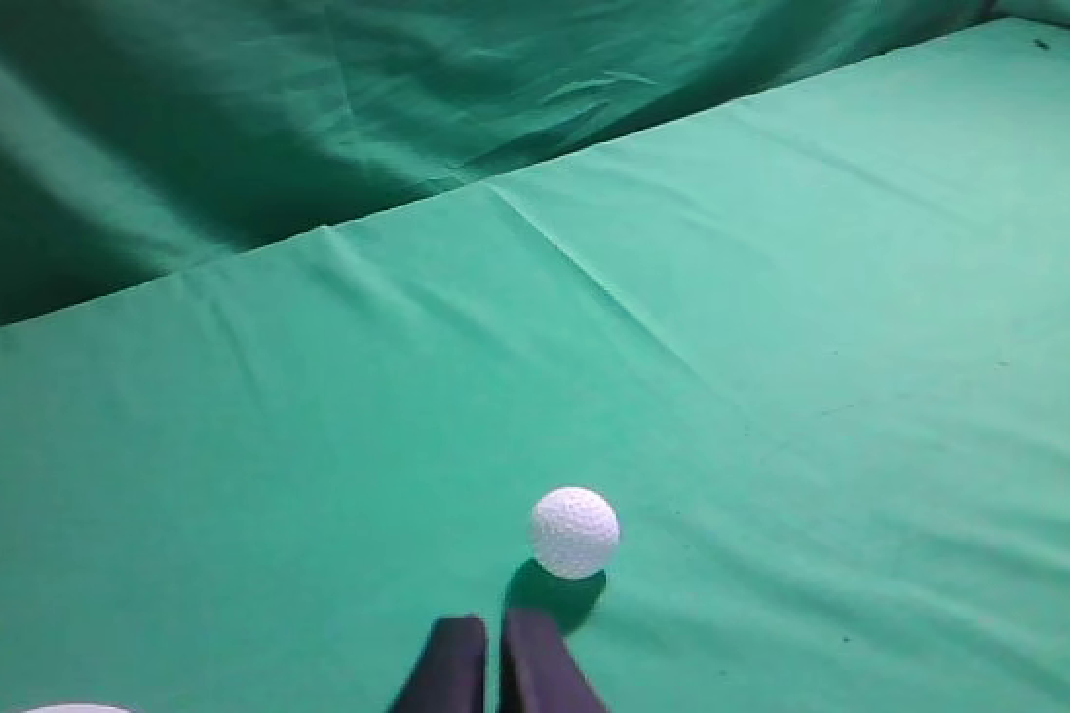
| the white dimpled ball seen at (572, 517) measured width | 0.037 metres |
